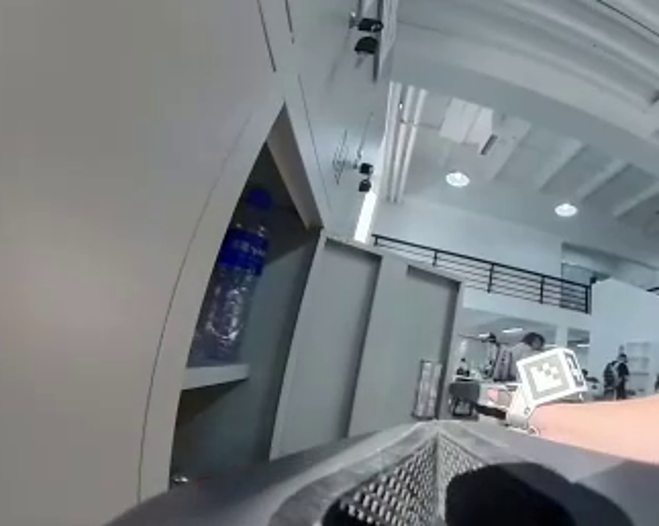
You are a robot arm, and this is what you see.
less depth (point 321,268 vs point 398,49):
point 321,268
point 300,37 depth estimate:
21.3 cm
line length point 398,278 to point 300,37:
35.4 cm
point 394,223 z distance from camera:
626.5 cm
